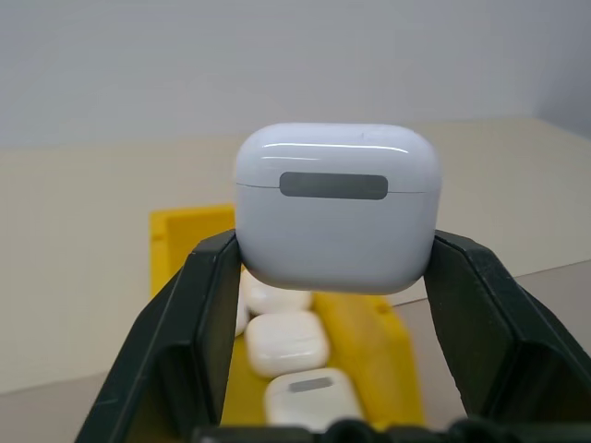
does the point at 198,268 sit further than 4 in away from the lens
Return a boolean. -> false
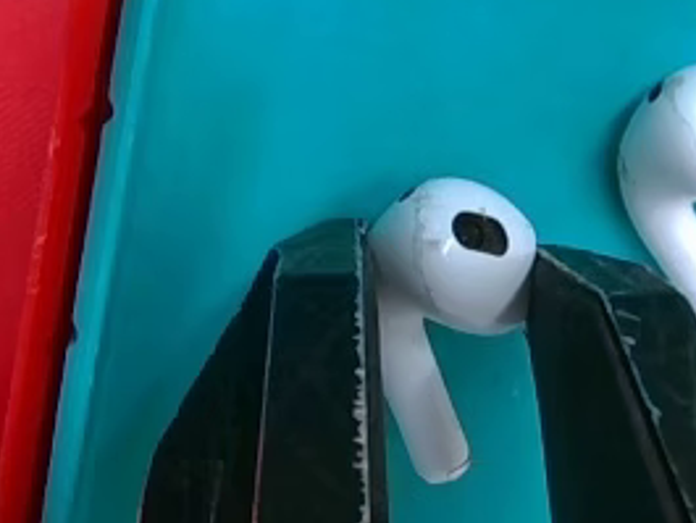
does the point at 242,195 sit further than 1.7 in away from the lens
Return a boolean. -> true
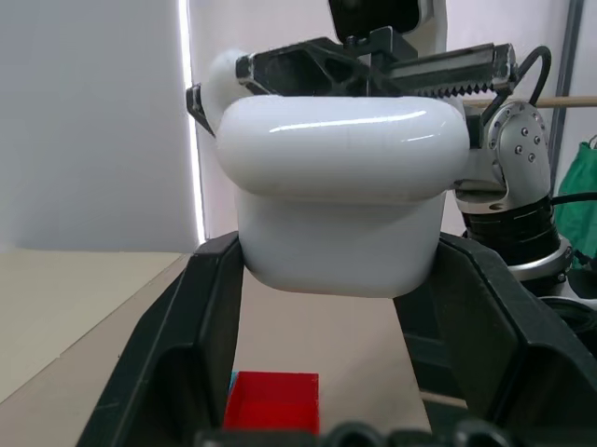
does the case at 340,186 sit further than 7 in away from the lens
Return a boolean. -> false
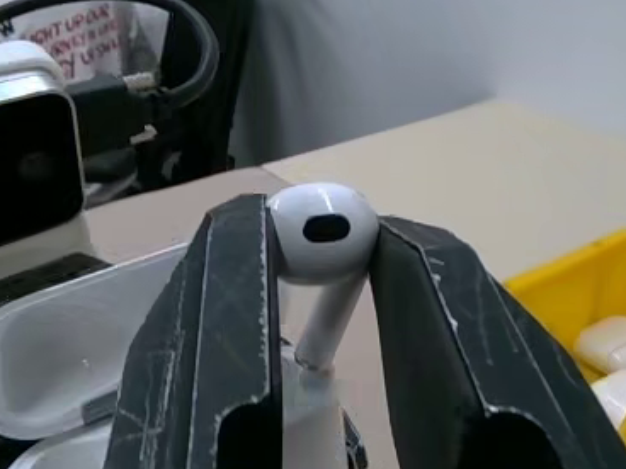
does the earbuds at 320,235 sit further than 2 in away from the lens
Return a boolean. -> true
